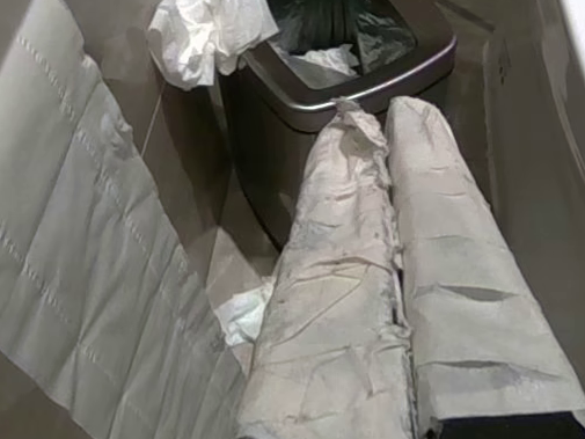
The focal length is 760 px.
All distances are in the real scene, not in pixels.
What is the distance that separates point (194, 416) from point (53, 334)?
18.8 centimetres

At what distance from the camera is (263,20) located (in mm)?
624

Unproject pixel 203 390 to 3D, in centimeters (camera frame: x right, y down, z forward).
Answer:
(-5.1, 9.8, 44.5)

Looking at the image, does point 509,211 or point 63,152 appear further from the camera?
point 509,211

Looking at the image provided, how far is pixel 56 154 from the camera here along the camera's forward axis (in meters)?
0.247

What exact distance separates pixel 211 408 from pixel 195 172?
37.8cm

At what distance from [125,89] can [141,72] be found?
38mm

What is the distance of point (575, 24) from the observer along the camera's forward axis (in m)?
0.478

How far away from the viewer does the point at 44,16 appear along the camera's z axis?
23.4 centimetres

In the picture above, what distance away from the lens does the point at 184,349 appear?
16.01 inches

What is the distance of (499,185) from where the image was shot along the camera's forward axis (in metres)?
0.904

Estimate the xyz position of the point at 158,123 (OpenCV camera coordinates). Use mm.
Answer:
(-117, -84, 659)

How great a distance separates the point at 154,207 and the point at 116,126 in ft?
0.191

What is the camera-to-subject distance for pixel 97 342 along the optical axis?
29.5cm

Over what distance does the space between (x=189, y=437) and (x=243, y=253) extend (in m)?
0.487

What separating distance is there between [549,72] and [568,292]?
287mm

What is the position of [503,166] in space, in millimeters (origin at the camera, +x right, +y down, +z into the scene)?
(252, -64, 898)

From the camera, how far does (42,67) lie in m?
0.235

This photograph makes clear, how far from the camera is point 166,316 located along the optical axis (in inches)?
14.64
